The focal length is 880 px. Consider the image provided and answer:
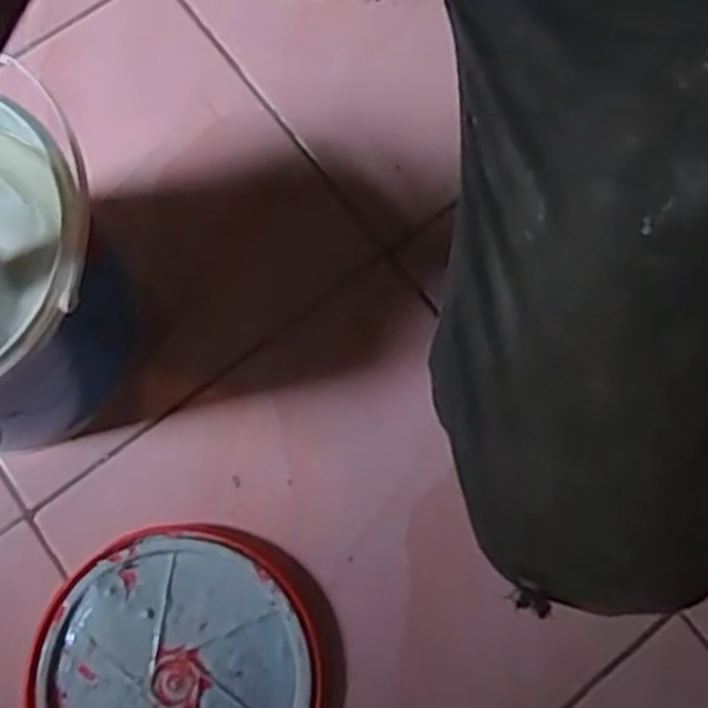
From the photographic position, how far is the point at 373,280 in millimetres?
627

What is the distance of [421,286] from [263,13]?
0.257 m

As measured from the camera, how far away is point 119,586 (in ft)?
1.856

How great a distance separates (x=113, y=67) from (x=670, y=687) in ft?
1.884

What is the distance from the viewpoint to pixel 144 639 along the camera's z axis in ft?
1.837

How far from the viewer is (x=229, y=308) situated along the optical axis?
2.040ft

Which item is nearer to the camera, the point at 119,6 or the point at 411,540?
the point at 411,540

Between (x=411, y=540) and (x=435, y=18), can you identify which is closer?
(x=411, y=540)

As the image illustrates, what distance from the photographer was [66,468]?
23.23 inches

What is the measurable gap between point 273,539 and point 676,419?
12.86 inches

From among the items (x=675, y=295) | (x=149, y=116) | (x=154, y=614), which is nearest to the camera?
(x=675, y=295)

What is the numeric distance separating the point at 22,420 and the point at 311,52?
0.345 metres

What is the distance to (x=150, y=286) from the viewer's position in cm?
61.3

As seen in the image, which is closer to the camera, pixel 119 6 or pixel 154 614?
pixel 154 614

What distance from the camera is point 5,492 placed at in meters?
0.587

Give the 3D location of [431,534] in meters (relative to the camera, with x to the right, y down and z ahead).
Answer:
(0.049, 0.113, 0.583)

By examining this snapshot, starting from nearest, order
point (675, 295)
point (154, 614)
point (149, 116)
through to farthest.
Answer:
1. point (675, 295)
2. point (154, 614)
3. point (149, 116)

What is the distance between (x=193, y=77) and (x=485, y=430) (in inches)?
16.55

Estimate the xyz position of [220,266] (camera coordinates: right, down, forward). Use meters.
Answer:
(-0.097, -0.066, 0.628)

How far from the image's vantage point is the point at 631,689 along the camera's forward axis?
1.882 ft

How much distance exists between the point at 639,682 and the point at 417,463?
19.0 centimetres

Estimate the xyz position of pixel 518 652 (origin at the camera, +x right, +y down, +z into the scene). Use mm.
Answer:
(103, 185, 580)

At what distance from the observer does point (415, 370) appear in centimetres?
59.8
